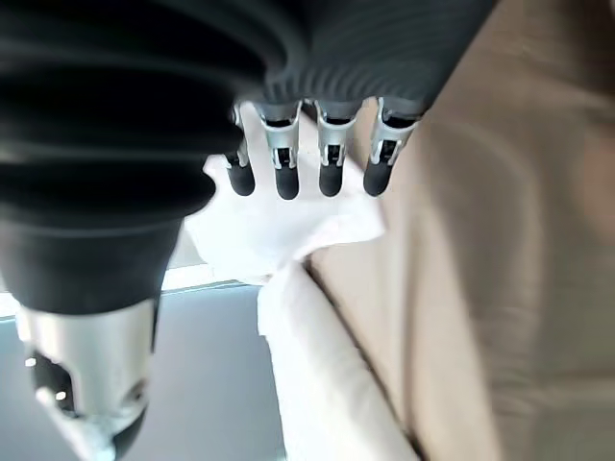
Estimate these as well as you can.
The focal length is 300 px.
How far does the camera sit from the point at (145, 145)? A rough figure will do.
Roughly 0.06m
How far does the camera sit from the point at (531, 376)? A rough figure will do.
Roughly 0.27m
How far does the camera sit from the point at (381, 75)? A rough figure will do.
Roughly 0.08m
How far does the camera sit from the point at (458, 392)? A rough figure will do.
Roughly 0.28m
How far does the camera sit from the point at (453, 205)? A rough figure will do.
Roughly 0.29m
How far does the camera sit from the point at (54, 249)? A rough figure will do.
Roughly 0.06m
